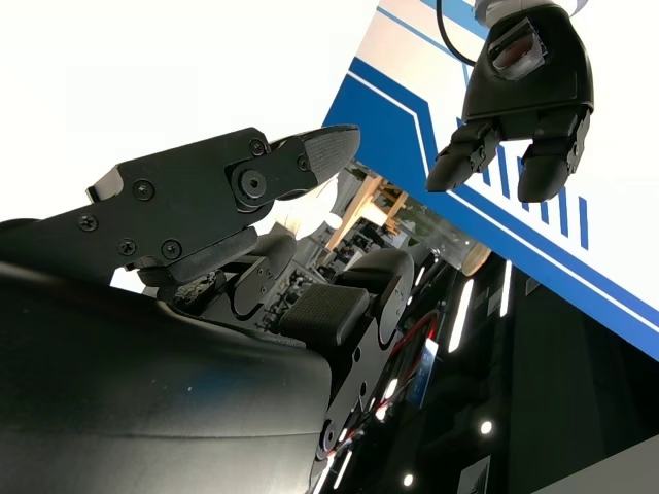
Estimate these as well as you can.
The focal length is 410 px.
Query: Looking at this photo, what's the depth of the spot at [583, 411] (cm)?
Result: 292.9 centimeters
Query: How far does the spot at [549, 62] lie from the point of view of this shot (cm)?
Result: 28.0 centimeters
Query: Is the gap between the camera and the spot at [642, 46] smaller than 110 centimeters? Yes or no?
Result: Yes
